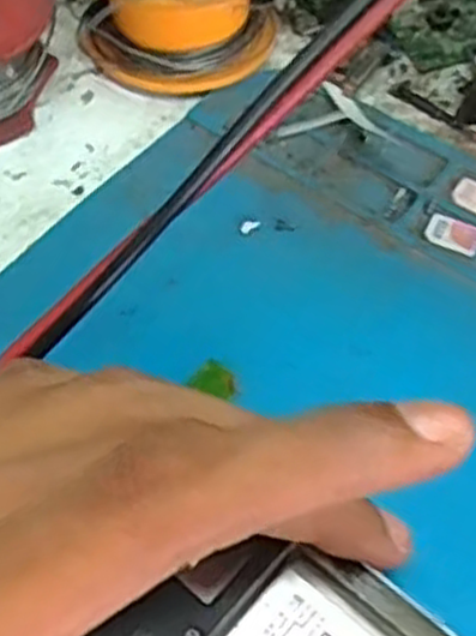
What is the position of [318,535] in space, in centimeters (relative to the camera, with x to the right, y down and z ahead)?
(1.4, 3.7, 15.8)

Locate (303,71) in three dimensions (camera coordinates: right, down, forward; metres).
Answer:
(0.012, -0.045, 0.168)

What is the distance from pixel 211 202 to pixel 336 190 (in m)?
0.03

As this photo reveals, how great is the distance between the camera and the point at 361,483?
11.9 cm

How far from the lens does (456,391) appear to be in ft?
0.65

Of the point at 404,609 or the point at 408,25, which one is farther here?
the point at 408,25

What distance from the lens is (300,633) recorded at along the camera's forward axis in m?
0.16

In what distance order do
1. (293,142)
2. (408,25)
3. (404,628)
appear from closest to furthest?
(404,628) → (293,142) → (408,25)

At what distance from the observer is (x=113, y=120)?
0.24 meters

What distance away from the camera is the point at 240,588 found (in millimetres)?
164

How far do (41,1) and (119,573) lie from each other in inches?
6.54

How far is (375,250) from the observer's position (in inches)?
8.62

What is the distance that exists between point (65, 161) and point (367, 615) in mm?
135

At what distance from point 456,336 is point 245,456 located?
0.343 feet

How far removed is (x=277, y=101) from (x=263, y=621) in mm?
93

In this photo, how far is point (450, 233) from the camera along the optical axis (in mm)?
221

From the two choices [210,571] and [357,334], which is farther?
[357,334]

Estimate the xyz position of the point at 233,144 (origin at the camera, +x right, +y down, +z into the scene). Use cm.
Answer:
(-0.1, -3.2, 16.9)

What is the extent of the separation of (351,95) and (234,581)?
139 millimetres

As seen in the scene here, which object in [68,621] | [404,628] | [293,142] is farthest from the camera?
[293,142]

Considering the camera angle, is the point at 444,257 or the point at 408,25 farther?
the point at 408,25

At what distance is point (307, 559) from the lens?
0.17 meters

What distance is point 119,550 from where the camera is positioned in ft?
0.35
